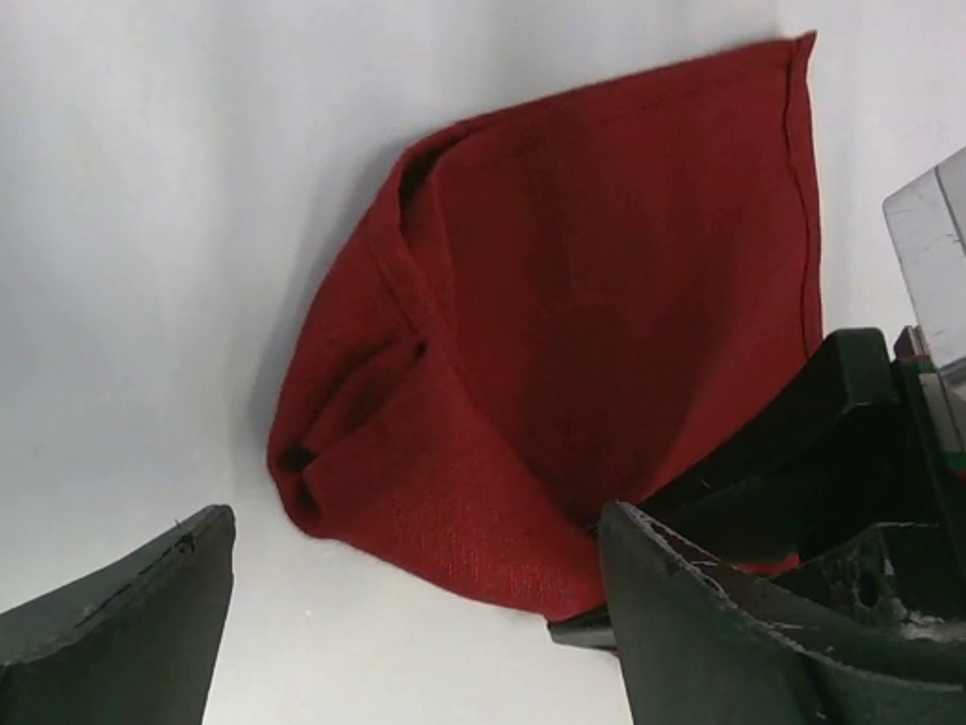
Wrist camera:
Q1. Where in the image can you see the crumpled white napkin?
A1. There isn't a crumpled white napkin in this view.

